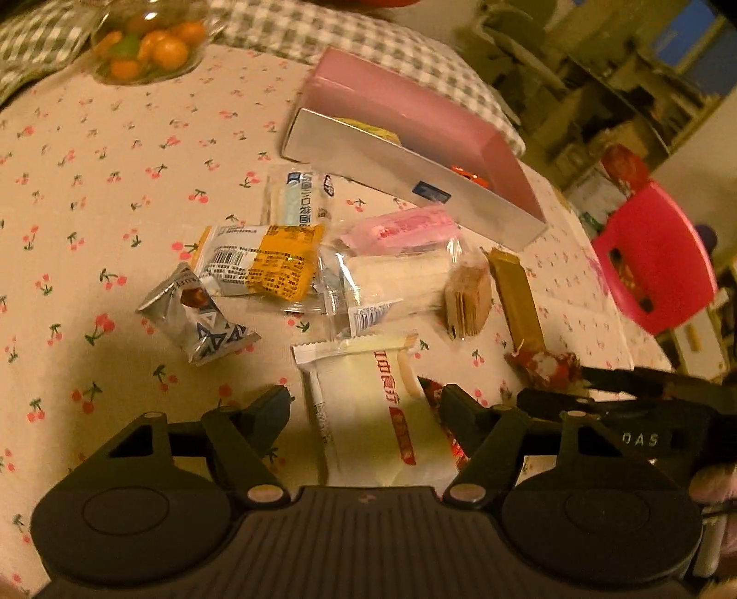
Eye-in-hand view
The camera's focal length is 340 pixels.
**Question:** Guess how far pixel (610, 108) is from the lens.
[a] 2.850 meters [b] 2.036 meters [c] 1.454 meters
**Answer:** [c]

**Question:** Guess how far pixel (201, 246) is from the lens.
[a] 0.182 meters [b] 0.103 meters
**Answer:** [a]

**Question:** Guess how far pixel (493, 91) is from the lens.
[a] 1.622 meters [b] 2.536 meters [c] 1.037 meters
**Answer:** [a]

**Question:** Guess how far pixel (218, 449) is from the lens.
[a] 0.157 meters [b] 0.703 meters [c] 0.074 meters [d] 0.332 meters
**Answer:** [c]

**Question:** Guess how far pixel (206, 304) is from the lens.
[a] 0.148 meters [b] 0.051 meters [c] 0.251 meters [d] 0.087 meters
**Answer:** [a]

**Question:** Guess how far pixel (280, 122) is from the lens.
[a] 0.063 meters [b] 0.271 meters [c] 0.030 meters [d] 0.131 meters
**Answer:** [b]

